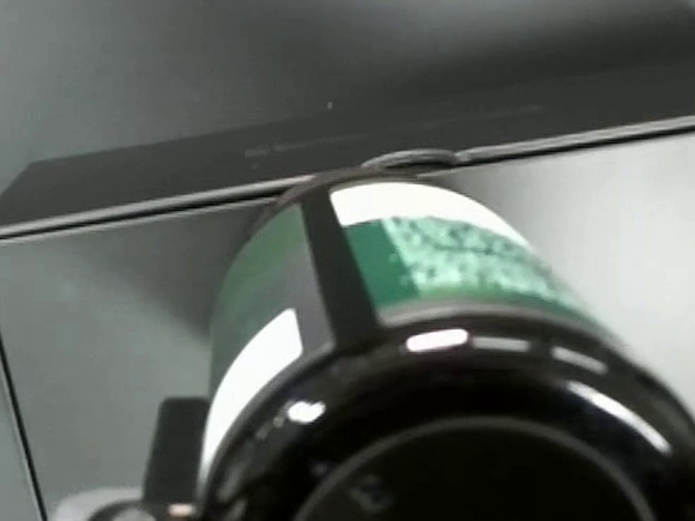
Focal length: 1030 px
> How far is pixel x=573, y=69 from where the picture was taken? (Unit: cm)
30.1 centimeters
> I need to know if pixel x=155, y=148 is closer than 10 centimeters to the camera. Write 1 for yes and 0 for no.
0
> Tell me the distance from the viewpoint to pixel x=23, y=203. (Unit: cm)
24.4 centimeters
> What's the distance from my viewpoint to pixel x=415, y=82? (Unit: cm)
29.8 centimeters
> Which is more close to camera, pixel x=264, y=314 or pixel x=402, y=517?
pixel x=402, y=517
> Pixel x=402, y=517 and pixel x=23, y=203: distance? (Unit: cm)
15.5 centimeters
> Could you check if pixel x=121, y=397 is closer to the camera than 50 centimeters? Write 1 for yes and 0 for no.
1
